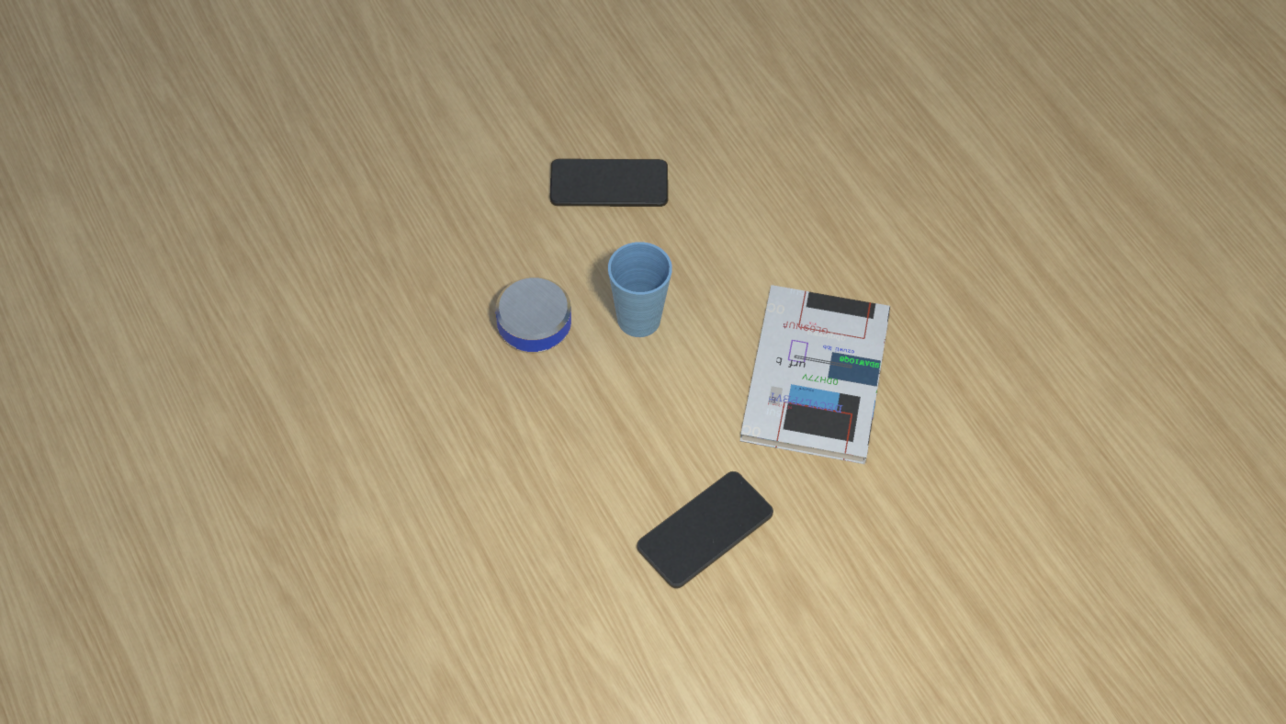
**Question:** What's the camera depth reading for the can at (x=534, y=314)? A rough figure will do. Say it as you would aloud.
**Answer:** One hundred ninety-seven centimetres.

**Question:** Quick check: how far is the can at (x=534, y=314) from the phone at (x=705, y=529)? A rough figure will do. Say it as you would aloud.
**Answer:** Thirty-two centimetres.

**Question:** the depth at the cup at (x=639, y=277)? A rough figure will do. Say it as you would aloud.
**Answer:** One hundred ninety-eight centimetres.

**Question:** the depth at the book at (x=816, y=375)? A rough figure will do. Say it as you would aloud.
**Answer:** One hundred ninety-five centimetres.

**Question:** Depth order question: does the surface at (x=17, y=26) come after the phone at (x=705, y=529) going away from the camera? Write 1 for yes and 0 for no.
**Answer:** 1

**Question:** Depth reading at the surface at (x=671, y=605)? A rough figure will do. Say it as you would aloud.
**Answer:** One hundred eighty-two centimetres.

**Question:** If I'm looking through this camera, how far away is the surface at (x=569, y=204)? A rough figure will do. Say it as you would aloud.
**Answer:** Two hundred nine centimetres.

